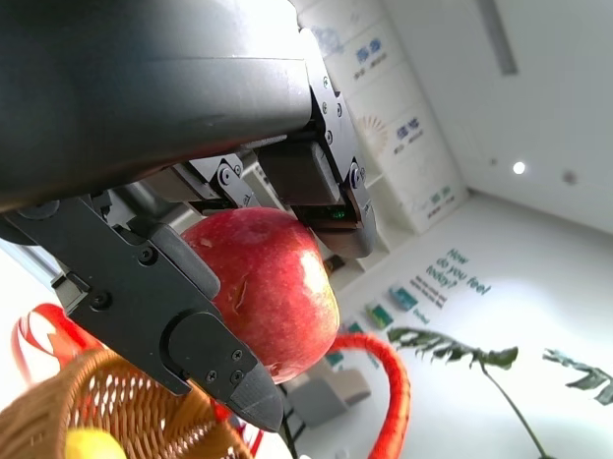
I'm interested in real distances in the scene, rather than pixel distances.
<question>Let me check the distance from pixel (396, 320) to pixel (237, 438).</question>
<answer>330 centimeters</answer>
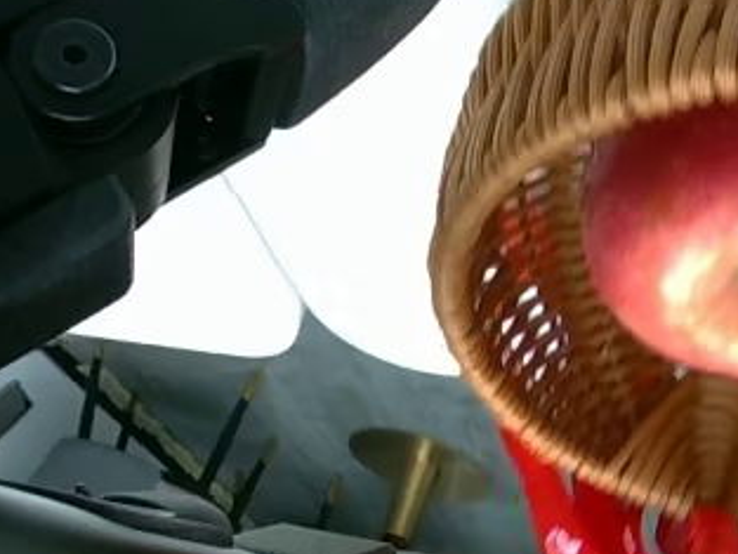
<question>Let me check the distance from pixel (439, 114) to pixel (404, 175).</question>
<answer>4 centimeters</answer>
